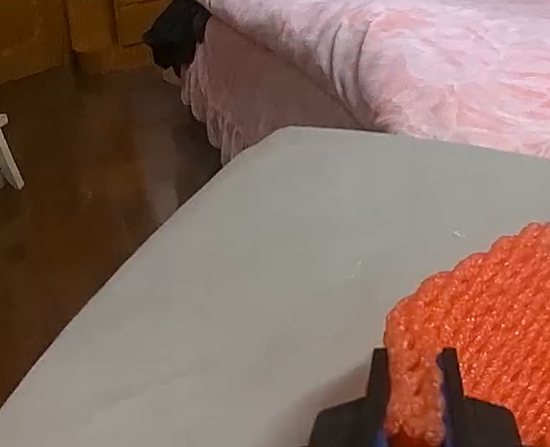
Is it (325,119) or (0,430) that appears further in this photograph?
(325,119)

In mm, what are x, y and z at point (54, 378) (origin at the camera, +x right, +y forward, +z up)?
(-124, 250, -79)

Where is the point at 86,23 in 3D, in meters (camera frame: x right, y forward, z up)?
(-1.212, 2.781, 1.181)

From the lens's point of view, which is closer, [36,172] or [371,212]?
[371,212]

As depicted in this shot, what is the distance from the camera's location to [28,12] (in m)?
2.830

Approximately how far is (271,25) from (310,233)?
2.123ft

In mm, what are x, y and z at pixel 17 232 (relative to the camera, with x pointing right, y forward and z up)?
(-812, 1434, -19)

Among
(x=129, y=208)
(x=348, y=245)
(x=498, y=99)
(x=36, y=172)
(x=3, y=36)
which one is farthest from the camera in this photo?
(x=3, y=36)

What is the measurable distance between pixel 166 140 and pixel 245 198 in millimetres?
1578

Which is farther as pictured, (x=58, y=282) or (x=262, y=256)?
(x=58, y=282)

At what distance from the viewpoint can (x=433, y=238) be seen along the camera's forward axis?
313mm

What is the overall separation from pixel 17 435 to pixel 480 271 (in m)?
0.229

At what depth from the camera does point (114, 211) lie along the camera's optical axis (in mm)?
1475

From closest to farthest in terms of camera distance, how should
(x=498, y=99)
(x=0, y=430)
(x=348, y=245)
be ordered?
(x=0, y=430)
(x=348, y=245)
(x=498, y=99)

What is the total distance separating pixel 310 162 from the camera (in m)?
0.421

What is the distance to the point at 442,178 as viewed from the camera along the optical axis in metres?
0.374

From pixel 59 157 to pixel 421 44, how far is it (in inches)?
65.15

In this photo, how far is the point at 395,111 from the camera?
0.544 metres

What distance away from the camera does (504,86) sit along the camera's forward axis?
0.547 metres

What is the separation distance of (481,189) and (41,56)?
3.362m

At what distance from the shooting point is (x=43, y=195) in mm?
1620

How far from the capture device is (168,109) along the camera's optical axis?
85.91 inches

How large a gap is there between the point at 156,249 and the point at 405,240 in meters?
0.165
